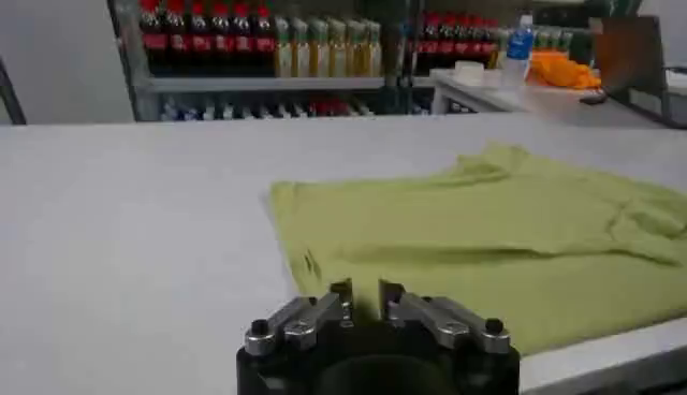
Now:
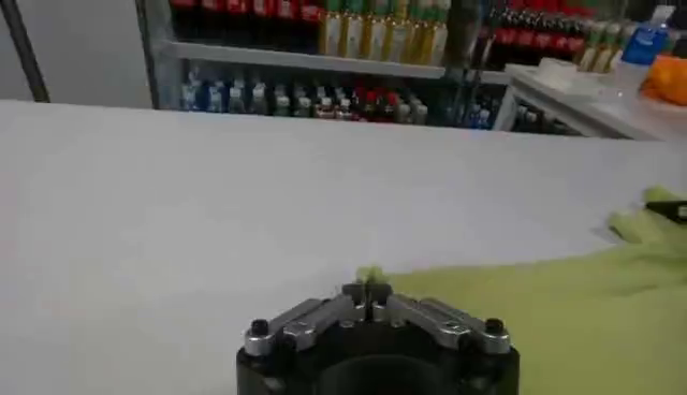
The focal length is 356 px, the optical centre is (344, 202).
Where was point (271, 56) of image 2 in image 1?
[235, 83]
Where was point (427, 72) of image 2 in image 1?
[369, 83]
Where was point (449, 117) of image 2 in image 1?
hidden
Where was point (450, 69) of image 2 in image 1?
[387, 78]
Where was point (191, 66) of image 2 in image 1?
[167, 98]
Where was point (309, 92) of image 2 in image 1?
[272, 110]
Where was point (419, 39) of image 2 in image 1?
[359, 56]
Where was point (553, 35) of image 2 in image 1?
[469, 43]
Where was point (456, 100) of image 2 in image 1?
[397, 104]
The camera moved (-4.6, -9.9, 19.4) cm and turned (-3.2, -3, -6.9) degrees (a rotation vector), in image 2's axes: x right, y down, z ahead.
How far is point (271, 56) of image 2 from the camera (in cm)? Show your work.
Same point in image 1: (235, 83)
Lens distortion: small
Without the rotation = (235, 83) rotated by (3.2, 3, 6.9) degrees = (269, 51)
Shift in y = 51 - 56 = -5 px, too small to triangulate
Estimated depth ≈ 107.5 cm
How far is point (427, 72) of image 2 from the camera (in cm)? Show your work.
Same point in image 1: (369, 83)
Lens distortion: small
Without the rotation = (369, 83) rotated by (3.2, 3, 6.9) degrees = (404, 65)
Shift in x = 404 - 427 = -23 px
Pixels from centre = 404 - 344 = 60 px
Depth = (focal length · move right - pixels from centre · move ahead) / shift = (356 · (-4.6) - 60 · 19.4) / (-23) = (-1637.6 - 1164) / (-23) = -2801.6 / (-23) = 121.8 cm
